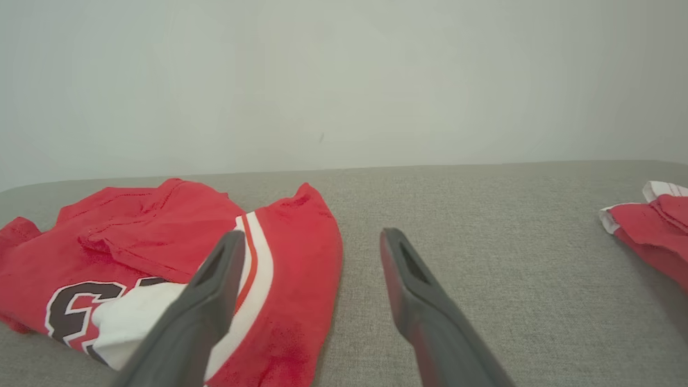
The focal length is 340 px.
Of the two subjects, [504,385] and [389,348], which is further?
[389,348]

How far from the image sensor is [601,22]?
0.50 m

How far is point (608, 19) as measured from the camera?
497 millimetres

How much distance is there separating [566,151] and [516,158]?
7.7 cm

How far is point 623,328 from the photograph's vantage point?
20.0 cm

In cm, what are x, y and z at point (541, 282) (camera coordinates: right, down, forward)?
(13.7, 6.2, 23.5)

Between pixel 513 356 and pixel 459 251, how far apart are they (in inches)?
3.70

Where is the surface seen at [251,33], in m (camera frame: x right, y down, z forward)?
(-0.146, -0.251, 0.554)

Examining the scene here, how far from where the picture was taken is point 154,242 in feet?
0.85

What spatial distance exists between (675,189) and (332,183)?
0.30m

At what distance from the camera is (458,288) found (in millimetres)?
235

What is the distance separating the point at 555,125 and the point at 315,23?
405 mm

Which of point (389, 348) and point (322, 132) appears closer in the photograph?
point (389, 348)

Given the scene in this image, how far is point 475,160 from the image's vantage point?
59.8 cm

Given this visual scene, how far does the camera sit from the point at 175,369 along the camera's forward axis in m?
0.06

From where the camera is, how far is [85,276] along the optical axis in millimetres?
243

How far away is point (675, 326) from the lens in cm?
19.7

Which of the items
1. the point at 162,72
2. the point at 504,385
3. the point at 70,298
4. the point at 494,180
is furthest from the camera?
the point at 162,72

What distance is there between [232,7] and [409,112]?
0.32 metres

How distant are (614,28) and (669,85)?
12.5 cm

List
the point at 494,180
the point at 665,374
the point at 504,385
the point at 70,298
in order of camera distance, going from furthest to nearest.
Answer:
the point at 494,180, the point at 70,298, the point at 665,374, the point at 504,385

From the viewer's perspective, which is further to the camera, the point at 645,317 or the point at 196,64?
the point at 196,64

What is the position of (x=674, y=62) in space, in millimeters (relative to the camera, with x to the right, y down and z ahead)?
(471, -187, 506)
